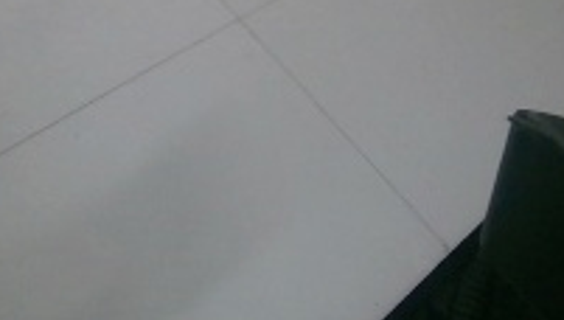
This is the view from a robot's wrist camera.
**Question:** Note to self: check how much farther the surface at column 304, row 82 is from the camera than the surface at column 548, row 211. Answer in cm. Answer in JSON.
**Answer:** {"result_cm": 13.7}

**Question:** Note to self: check how much farther the surface at column 422, row 200 is from the camera than the surface at column 200, row 195. Answer in cm. Answer in JSON.
**Answer:** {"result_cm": 3.1}

**Question:** Note to self: check how much farther the surface at column 282, row 40 is from the camera than the surface at column 35, row 318. Answer in cm. Answer in JSON.
**Answer:** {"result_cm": 7.6}

